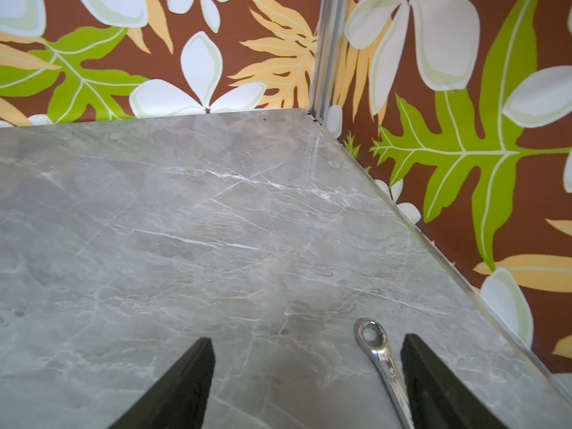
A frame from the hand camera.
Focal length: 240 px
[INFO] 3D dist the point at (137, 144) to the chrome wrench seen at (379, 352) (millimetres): 374
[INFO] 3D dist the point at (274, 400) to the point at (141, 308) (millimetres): 120
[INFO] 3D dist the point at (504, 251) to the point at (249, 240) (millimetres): 270
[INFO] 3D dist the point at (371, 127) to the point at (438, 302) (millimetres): 286
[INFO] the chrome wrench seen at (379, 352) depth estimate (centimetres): 17.9
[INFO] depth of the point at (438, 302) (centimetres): 21.6
